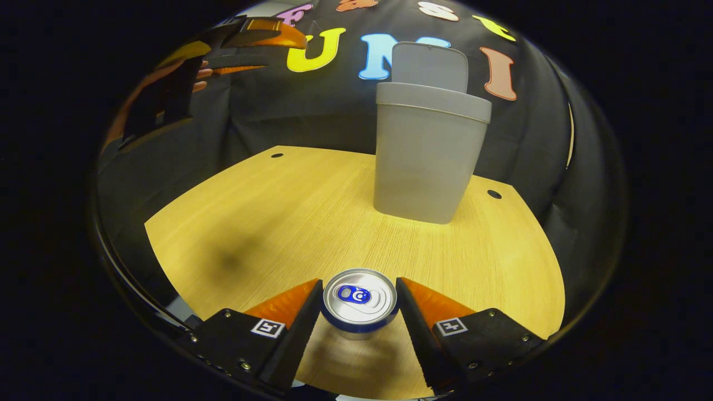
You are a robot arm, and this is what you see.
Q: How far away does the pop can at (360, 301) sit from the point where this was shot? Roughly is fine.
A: Roughly 12 cm.
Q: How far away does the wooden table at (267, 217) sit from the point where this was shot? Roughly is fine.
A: Roughly 33 cm.
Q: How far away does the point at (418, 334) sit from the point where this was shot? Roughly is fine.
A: Roughly 7 cm.
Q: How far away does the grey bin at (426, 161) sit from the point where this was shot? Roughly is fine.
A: Roughly 26 cm.
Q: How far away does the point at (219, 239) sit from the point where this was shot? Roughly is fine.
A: Roughly 27 cm.
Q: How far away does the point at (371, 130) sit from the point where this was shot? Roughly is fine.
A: Roughly 61 cm.
